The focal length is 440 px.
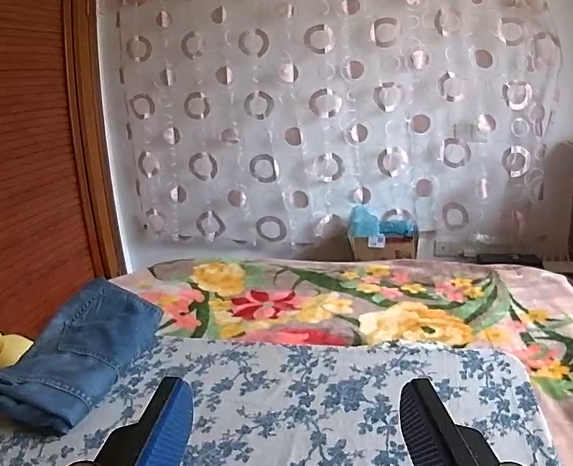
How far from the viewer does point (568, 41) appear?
3.693 feet

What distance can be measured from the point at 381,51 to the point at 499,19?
15.90 inches

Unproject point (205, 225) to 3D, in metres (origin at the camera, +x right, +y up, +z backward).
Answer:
(-0.294, 0.029, -1.585)

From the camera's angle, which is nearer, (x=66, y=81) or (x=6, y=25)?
(x=6, y=25)

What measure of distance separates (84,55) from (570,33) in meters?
1.431

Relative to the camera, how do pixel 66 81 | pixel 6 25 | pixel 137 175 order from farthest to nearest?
pixel 137 175
pixel 66 81
pixel 6 25

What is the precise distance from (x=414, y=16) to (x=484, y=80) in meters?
0.293

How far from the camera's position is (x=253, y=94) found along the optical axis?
141.2 centimetres

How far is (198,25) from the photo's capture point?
54.41 inches

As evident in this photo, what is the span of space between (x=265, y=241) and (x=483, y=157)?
0.791 metres

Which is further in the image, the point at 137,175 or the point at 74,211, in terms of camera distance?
the point at 137,175

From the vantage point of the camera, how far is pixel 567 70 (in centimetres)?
115.3

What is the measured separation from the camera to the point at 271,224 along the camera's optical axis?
1.527m

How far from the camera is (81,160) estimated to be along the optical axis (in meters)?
0.974

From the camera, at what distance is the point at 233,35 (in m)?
1.369

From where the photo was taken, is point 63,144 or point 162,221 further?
point 162,221

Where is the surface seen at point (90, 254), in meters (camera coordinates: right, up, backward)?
(-0.475, -0.043, -1.002)

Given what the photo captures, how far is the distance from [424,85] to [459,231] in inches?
19.12

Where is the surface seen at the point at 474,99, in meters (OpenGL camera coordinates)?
(0.585, 0.431, -1.267)

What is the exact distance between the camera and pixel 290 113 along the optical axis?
1.408m

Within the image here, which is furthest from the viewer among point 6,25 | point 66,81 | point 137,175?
point 137,175

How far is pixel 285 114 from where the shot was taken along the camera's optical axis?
141.0 centimetres

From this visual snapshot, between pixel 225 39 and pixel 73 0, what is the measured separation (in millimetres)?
586
